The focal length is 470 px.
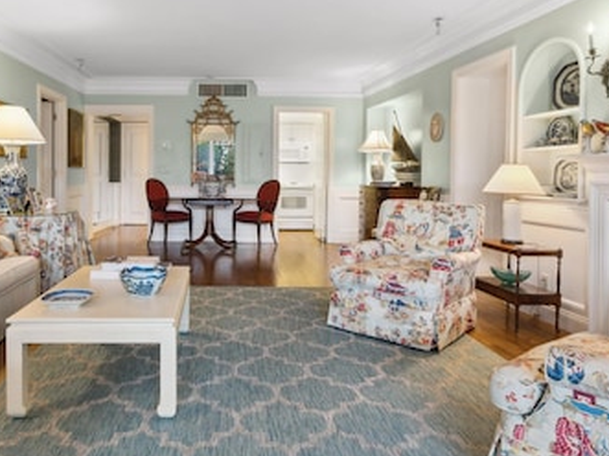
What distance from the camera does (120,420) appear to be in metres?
2.02

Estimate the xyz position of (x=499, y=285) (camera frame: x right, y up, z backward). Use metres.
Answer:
(1.34, -0.38, -3.71)

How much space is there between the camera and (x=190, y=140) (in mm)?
6784

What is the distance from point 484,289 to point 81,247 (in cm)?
313

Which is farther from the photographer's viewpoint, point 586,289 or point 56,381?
point 586,289

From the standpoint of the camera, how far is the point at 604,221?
3200mm

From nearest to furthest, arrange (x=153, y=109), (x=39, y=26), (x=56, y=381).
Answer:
(x=56, y=381)
(x=39, y=26)
(x=153, y=109)

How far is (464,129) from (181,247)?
392 centimetres

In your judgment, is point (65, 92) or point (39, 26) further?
point (65, 92)

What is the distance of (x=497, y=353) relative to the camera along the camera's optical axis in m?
3.16

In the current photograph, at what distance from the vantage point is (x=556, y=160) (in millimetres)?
4069

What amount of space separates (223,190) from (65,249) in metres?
3.62

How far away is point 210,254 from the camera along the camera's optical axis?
605cm

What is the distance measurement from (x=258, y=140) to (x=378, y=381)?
16.3 feet

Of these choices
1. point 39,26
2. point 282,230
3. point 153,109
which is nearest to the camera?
point 39,26

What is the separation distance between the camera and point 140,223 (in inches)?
350

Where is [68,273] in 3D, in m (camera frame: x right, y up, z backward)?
(-1.86, -0.35, -3.47)

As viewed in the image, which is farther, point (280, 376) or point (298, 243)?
point (298, 243)

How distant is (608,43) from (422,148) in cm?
254

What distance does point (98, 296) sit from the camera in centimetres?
226

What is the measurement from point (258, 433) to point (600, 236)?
7.98 ft

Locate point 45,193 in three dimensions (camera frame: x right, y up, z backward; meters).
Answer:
(-3.18, 0.41, -5.24)

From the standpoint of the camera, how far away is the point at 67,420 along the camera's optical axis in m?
1.97
